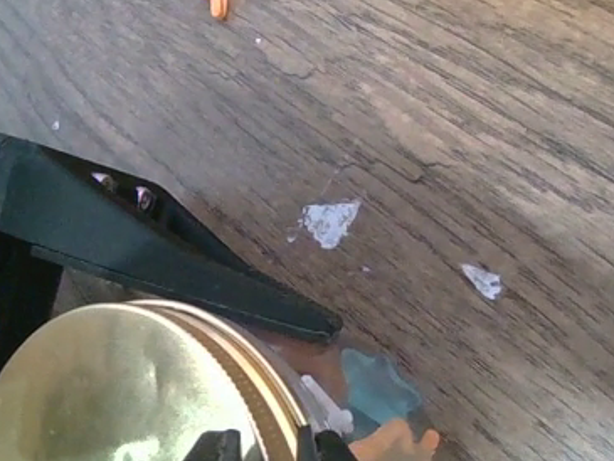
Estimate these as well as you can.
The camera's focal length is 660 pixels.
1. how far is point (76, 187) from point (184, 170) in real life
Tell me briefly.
approx 68 millimetres
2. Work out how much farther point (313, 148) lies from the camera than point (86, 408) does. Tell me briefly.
Something like 61 millimetres.
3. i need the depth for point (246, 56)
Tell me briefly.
193 millimetres.
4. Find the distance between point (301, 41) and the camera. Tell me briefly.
Depth: 184 millimetres.
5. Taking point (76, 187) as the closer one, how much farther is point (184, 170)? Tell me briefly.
67 millimetres more distance.
